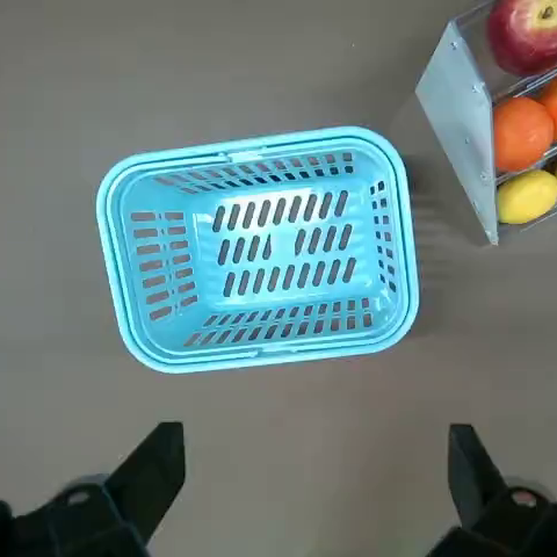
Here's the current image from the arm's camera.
Do the fingers need to come up or go down in the wrist cam's view to aim at the fruit seen at (533, 34)?
Answer: up
Could you tell me how far to the left or right the fruit seen at (533, 34) is from the fingers, in inches? A rough figure will do.
Answer: 6 inches right
what's the forward distance to the fruit seen at (533, 34) from the fingertips along the gripper's pointing direction
Give it in inches. A rough figure will do.
Answer: approximately 9 inches
